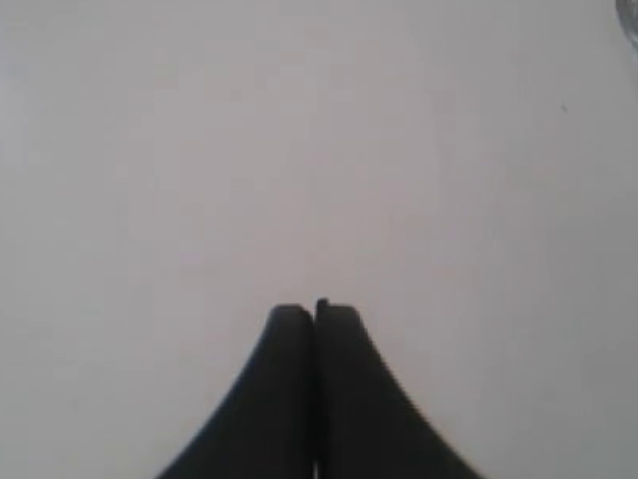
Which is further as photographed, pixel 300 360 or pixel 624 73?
pixel 624 73

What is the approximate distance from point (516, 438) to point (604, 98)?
0.21 meters

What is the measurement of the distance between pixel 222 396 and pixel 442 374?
0.08 meters

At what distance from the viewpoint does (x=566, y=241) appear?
0.34m

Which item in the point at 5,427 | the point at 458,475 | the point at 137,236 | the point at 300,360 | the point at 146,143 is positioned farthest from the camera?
the point at 146,143

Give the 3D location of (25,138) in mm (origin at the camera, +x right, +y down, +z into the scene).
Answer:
(-158, -54, 411)

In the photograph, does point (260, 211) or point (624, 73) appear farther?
point (624, 73)

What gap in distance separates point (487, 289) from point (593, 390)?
0.06m

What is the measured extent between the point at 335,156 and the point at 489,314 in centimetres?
12.0

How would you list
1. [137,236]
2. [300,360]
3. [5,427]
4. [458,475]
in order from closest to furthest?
[458,475] < [300,360] < [5,427] < [137,236]

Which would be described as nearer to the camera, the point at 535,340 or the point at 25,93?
the point at 535,340

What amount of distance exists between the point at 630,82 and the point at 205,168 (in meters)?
0.23

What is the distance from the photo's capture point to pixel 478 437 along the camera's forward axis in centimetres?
27.0

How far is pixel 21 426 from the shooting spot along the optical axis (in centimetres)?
28.3

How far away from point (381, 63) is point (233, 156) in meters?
0.12

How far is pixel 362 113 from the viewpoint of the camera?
16.19 inches

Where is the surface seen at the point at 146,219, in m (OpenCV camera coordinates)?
(-0.080, -0.010, 0.359)

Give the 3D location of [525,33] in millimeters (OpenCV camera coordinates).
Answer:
(126, -125, 463)

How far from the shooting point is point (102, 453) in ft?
0.90

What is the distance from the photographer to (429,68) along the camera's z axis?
17.32 inches

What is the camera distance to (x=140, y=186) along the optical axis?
0.38 metres

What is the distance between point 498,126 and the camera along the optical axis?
39.7cm

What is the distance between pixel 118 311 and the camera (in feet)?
1.05
